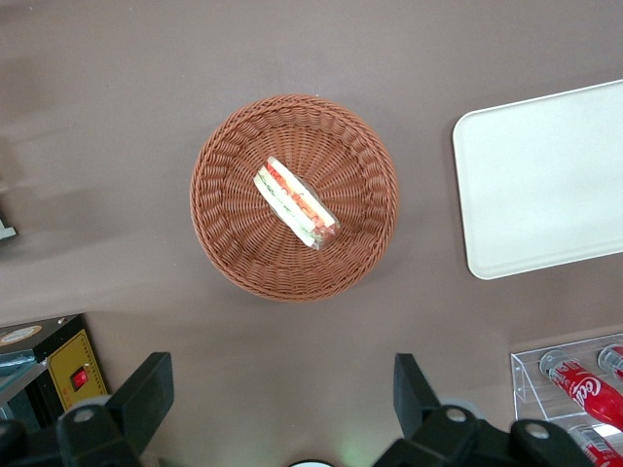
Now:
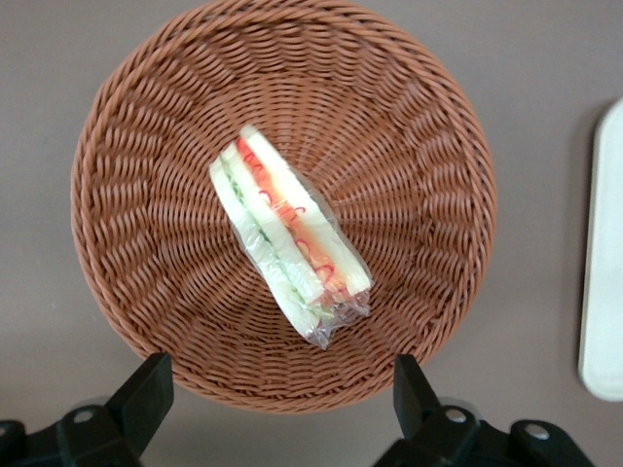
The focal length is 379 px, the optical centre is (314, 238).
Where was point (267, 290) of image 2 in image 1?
[289, 239]
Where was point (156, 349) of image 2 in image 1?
[237, 275]
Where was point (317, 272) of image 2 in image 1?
[311, 219]
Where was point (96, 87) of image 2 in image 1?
[188, 145]
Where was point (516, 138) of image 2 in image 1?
[411, 143]
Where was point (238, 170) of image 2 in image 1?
[268, 179]
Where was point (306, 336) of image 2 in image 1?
[310, 248]
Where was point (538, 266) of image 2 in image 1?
[435, 210]
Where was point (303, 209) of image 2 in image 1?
[302, 194]
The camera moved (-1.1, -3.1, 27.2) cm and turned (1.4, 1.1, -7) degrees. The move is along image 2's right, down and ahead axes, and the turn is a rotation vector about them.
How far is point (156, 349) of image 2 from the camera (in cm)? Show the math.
In image 1: (237, 275)
Lens distortion: small
Corrected for the turn = (237, 275) rotated by (-1.4, -1.1, 7) degrees = (225, 274)
Shift in y = 274 - 349 = -75 px
Pixels from centre = 274 - 238 = 36 px
Depth = (focal length · move down - pixels from centre · move ahead) / shift = (379 · (-3.1) - 36 · 27.2) / (-75) = (-1174.9 - 979.2) / (-75) = -2154.1 / (-75) = 28.7 cm
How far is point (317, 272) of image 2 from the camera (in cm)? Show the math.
In image 1: (311, 219)
Lens distortion: small
Corrected for the turn = (311, 219) rotated by (-1.4, -1.1, 7) degrees = (306, 228)
Shift in y = 228 - 272 = -44 px
Pixels from centre = 228 - 238 = -10 px
Depth = (focal length · move down - pixels from centre · move ahead) / shift = (379 · (-3.1) - (-10) · 27.2) / (-44) = (-1174.9 - (-272)) / (-44) = -902.9 / (-44) = 20.5 cm
